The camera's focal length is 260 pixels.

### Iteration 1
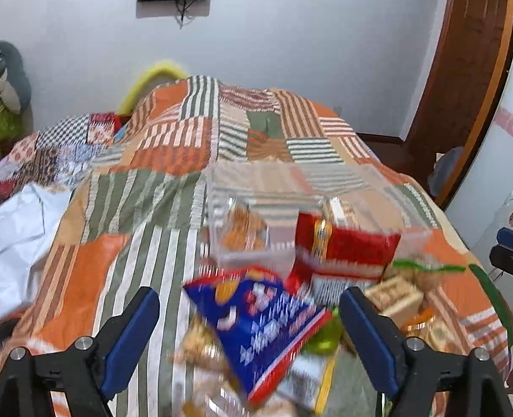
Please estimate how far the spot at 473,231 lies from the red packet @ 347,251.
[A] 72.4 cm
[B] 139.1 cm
B
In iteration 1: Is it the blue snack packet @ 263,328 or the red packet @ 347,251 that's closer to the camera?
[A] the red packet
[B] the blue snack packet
B
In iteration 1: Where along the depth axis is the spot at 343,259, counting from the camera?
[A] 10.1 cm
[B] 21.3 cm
B

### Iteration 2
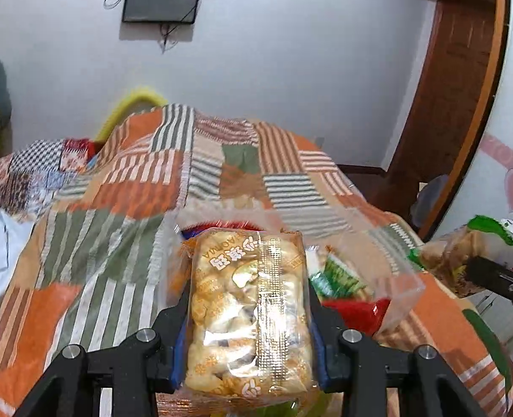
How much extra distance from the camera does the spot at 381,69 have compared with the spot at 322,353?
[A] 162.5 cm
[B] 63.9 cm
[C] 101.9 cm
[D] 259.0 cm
A
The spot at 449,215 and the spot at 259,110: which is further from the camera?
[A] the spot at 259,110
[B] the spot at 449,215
A
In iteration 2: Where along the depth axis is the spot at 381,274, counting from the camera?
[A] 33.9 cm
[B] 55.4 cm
A

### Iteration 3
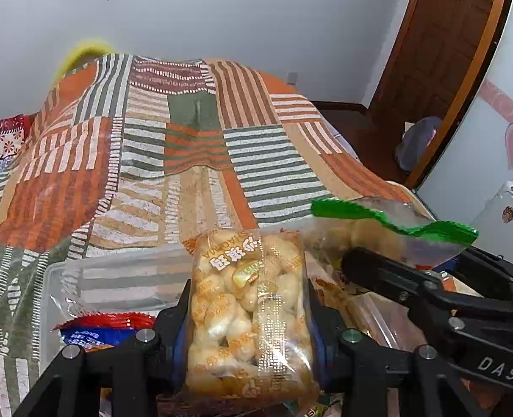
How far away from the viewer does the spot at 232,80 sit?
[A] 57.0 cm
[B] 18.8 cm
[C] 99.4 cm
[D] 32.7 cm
A
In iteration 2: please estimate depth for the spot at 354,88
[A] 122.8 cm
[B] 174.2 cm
B
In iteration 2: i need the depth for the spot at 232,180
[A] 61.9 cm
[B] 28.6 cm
A
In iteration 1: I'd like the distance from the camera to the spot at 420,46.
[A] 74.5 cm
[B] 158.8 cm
B
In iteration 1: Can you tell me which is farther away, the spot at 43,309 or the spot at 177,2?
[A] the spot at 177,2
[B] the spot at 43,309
A
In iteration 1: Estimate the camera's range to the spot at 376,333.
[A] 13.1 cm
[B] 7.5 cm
B
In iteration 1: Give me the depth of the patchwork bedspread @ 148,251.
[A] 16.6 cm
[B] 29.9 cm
B
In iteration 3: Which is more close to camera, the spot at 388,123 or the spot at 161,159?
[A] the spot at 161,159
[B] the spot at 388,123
A
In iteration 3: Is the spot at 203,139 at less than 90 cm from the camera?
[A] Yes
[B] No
A
